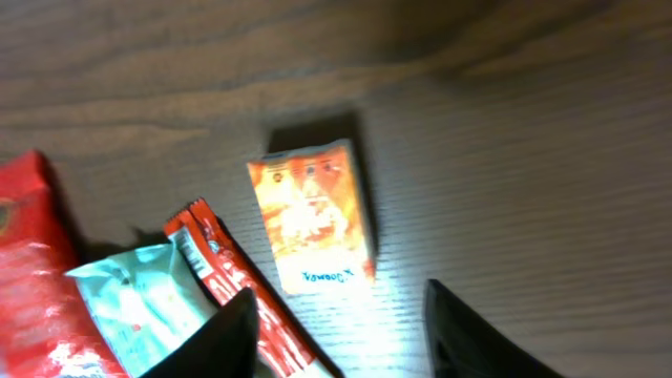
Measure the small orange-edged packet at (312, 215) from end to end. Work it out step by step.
True size ≈ 7.1 cm
Opposite edges: (298, 149), (328, 289)
Size in the image = √((328 - 298)² + (289 - 149)²) = 143 px
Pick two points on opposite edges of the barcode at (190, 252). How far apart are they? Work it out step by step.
True size ≈ 3.1 cm
Opposite edges: (177, 232), (206, 275)
Size in the image = √((206 - 177)² + (275 - 232)²) = 52 px
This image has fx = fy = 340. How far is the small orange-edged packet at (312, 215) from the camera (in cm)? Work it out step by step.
Depth = focal length × true size / size in the image = 340 × 7.1 / 143 = 16.9 cm
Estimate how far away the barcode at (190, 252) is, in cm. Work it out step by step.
Depth = focal length × true size / size in the image = 340 × 3.1 / 52 = 20.3 cm
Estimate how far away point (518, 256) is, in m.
0.184
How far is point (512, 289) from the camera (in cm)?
18.9
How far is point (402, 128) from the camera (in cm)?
17.6
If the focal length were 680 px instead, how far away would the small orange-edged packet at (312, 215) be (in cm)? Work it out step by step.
Depth = focal length × true size / size in the image = 680 × 7.1 / 143 = 33.8 cm
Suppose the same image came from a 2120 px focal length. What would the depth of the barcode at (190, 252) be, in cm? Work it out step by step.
Depth = focal length × true size / size in the image = 2120 × 3.1 / 52 = 126.4 cm
